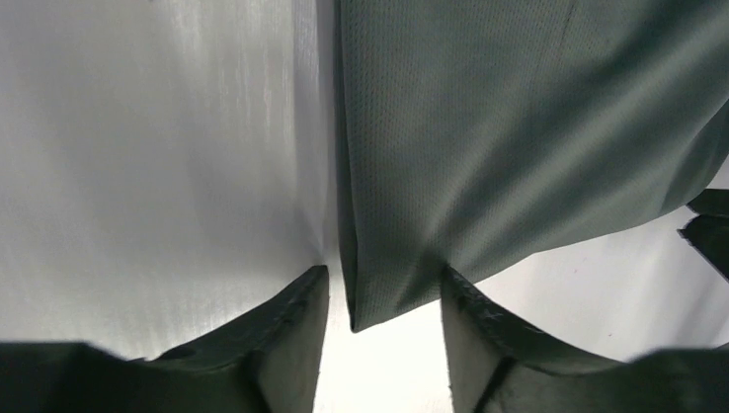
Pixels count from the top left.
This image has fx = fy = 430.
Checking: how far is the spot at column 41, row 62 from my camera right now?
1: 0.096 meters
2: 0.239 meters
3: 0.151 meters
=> 1
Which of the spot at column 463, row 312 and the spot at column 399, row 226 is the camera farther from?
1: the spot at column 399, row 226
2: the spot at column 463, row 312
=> 1
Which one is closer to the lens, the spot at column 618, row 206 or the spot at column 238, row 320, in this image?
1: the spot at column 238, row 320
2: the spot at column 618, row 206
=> 1
